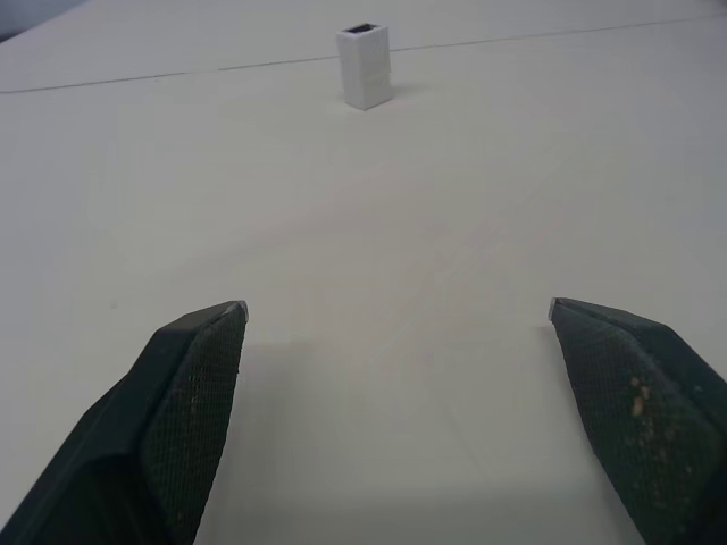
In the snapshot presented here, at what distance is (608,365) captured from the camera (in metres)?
0.077

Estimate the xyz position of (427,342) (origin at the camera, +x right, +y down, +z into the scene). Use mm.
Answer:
(17, 18, 116)

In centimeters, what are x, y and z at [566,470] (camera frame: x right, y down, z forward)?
(4.1, 4.0, 9.1)

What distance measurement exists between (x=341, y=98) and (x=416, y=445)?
0.632 ft

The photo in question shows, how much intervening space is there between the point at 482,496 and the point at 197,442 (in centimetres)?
5.6

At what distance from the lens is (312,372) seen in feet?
0.365

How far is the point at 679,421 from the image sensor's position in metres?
0.061

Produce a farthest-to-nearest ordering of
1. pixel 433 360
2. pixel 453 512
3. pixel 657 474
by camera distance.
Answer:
1. pixel 433 360
2. pixel 453 512
3. pixel 657 474

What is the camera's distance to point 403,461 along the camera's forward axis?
0.095 metres

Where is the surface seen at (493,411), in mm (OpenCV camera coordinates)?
(29, 31, 101)

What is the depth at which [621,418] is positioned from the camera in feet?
0.240

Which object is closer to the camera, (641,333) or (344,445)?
(641,333)

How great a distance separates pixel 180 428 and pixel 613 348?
7.1 cm

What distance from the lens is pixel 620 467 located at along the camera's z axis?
73 mm

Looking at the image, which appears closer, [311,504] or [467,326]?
[311,504]

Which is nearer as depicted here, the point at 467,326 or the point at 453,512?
the point at 453,512

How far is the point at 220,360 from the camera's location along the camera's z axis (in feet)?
0.276

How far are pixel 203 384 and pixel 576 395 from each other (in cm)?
7.1

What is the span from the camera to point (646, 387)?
0.220 feet

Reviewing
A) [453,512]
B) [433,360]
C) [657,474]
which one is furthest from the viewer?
[433,360]

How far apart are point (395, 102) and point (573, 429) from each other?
0.590 feet

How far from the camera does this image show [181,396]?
6.6 cm
